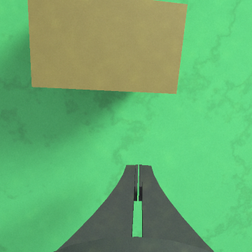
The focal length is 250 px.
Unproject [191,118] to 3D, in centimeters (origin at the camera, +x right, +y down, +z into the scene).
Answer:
(4.6, -0.5, 16.9)

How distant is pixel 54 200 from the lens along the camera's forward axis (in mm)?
175

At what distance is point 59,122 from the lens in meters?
0.16

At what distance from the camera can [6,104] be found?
0.496ft

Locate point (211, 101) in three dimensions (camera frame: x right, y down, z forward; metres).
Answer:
(0.059, -0.017, 0.167)

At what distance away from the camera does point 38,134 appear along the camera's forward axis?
159mm

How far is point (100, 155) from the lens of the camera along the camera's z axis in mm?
169

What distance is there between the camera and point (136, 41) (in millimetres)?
96

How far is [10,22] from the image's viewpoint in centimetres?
13.8

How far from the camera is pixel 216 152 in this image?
0.590ft

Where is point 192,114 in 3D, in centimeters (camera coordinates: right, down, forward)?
(4.6, -0.8, 16.8)

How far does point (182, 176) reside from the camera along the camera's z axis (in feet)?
0.60
